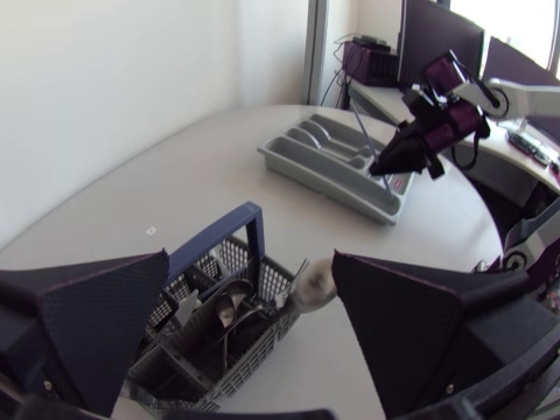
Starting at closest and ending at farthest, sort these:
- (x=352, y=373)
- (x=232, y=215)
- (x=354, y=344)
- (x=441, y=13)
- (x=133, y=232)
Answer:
(x=232, y=215)
(x=352, y=373)
(x=354, y=344)
(x=133, y=232)
(x=441, y=13)

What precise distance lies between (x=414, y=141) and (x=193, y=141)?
23.66 inches

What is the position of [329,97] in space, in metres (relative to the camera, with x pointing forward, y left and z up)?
(1.419, -0.301, 0.644)

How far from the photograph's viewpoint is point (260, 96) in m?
1.069

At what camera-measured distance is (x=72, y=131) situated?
465 mm

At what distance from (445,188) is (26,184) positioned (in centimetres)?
109.1

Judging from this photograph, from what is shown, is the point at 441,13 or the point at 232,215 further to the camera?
the point at 441,13

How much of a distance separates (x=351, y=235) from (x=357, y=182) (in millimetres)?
147

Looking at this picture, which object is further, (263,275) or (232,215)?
(263,275)

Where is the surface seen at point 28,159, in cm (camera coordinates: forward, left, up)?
(38.2, 55.6, 10.3)

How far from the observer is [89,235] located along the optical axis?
44.6cm

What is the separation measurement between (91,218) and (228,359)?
17.00 inches

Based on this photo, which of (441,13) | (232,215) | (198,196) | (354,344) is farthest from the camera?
(441,13)

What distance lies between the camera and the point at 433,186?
65.8cm

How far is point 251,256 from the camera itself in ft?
1.028

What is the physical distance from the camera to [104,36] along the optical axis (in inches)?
16.33

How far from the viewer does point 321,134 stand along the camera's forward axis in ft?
2.402

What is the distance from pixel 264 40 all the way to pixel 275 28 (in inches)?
3.76

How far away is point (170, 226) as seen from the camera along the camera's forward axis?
0.492 metres

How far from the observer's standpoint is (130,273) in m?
0.069

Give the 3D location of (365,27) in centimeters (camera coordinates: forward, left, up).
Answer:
(167.9, -74.0, 143.3)

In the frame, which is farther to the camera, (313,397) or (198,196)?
(198,196)

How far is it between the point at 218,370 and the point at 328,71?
5.062 ft
